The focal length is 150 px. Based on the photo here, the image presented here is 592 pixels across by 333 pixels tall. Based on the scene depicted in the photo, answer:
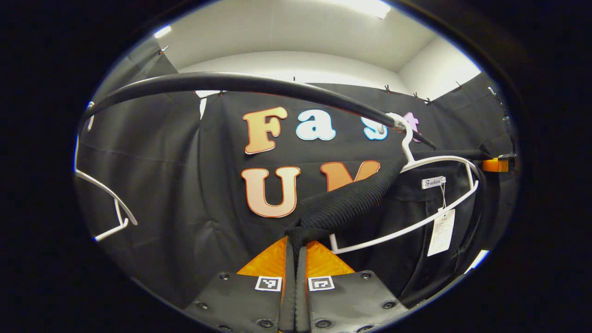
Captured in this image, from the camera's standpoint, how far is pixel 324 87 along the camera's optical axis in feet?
3.243

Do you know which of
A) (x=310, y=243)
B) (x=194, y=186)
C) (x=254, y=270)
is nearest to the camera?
(x=254, y=270)

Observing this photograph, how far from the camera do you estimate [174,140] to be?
1.962 ft

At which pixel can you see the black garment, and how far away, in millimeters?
(344,206), 131 millimeters

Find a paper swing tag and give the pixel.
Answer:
[441,233]

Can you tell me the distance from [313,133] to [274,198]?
0.466m

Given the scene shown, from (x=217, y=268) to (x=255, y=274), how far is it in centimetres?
90.8

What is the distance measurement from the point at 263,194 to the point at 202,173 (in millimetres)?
423

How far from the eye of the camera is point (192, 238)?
1.827 ft

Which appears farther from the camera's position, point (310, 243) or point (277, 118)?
point (277, 118)

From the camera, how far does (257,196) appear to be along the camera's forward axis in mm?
757

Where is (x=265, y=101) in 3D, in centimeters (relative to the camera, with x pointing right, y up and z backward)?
(-20.4, 52.4, -92.0)

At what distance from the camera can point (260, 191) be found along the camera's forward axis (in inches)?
29.89

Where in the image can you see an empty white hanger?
(104, 203)

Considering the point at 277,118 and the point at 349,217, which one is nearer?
the point at 349,217

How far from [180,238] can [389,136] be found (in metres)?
1.393

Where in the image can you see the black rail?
(240, 86)

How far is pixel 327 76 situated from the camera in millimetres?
1260

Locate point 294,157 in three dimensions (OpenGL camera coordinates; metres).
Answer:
(0.001, 0.062, -0.794)

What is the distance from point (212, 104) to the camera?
0.924 m

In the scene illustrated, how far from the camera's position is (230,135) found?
86.3 centimetres
